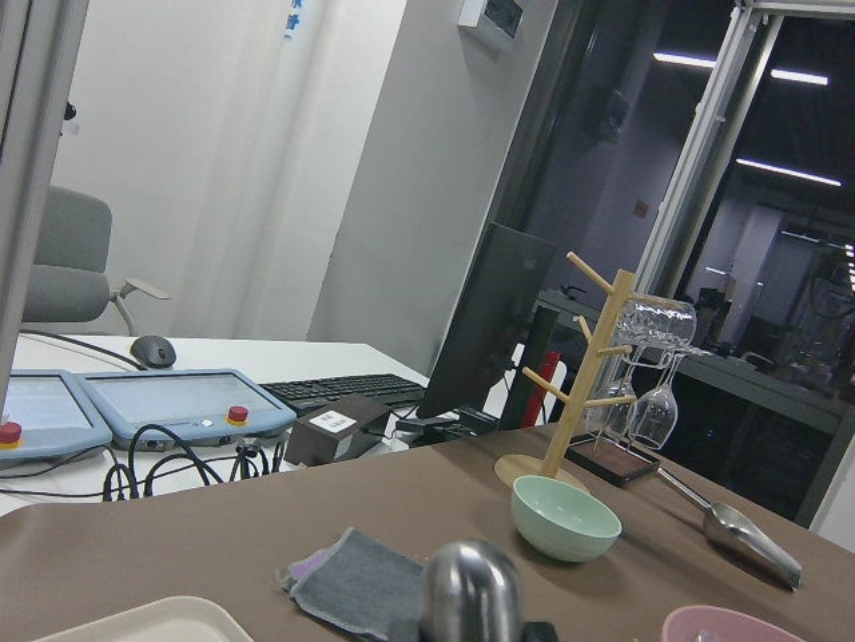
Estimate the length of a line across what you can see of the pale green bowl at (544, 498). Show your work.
True size ≈ 11.9 cm
Edge pixels: (512, 496), (610, 545)
Size in pixels = sqrt((610 - 512)^2 + (545 - 496)^2) = 110 px
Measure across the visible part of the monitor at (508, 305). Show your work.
True size ≈ 33.1 cm
Edge pixels: (471, 405), (534, 237)
Size in pixels = sqrt((534 - 471)^2 + (405 - 237)^2) = 179 px
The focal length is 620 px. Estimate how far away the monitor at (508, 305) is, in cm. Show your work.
Depth = focal length * true size / size in pixels = 620 * 33.1 / 179 = 114.6 cm
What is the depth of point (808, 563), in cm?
96.4
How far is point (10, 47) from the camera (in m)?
0.36
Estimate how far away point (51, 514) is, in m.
0.50
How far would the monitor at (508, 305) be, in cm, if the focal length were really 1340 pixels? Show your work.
Depth = focal length * true size / size in pixels = 1340 * 33.1 / 179 = 247.8 cm
